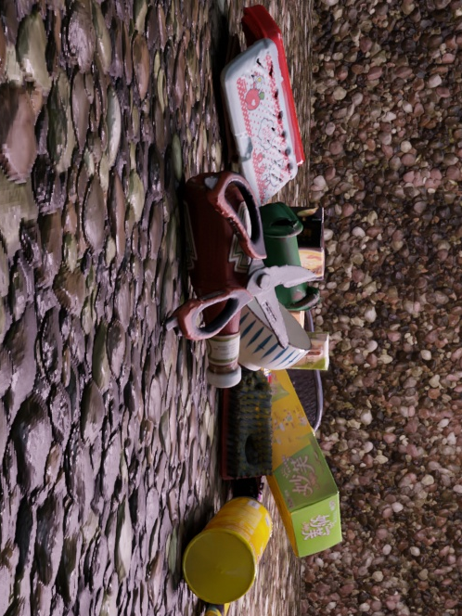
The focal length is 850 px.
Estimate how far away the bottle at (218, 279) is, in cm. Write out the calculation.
Endpoints: (230, 171), (211, 386)
True size ≈ 20.2 cm
Size in the image = √((230 - 211)² + (386 - 171)²) = 216 px
Distance from the camera = focal length · true size / size in the image = 850 · 20.2 / 216 = 79.5 cm
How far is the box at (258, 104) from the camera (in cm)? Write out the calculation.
Endpoints: (244, 8), (278, 190)
True size ≈ 21.6 cm
Size in the image = √((278 - 244)² + (190 - 8)²) = 185 px
Distance from the camera = focal length · true size / size in the image = 850 · 21.6 / 185 = 99.2 cm
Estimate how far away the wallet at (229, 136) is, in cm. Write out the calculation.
Endpoints: (232, 33), (229, 165)
True size ≈ 15.7 cm
Size in the image = √((232 - 229)² + (165 - 33)²) = 132 px
Distance from the camera = focal length · true size / size in the image = 850 · 15.7 / 132 = 101.1 cm
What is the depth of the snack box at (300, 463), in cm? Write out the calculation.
Endpoints: (271, 371), (337, 543)
True size ≈ 24.7 cm
Size in the image = √((337 - 271)² + (543 - 371)²) = 184 px
Distance from the camera = focal length · true size / size in the image = 850 · 24.7 / 184 = 114.1 cm
